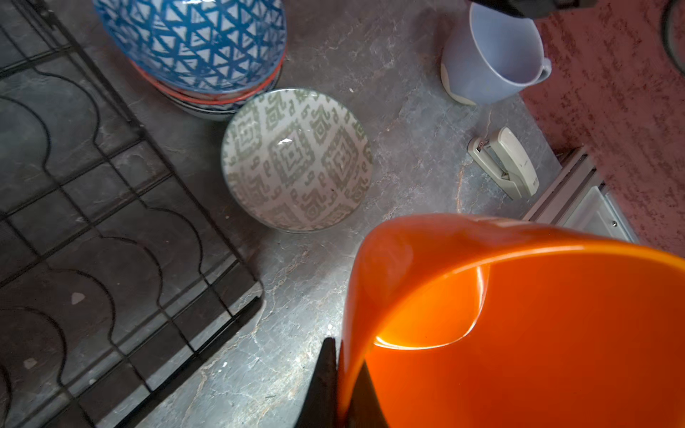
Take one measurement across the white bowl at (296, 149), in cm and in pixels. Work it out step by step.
Real span ~ 11.7 cm
Edge pixels: (222, 167), (370, 152)
Span in the image = sqrt((370 - 222)**2 + (167 - 152)**2) = 149 px
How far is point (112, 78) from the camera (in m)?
0.22
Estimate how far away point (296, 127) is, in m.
0.23
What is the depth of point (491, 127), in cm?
36.6
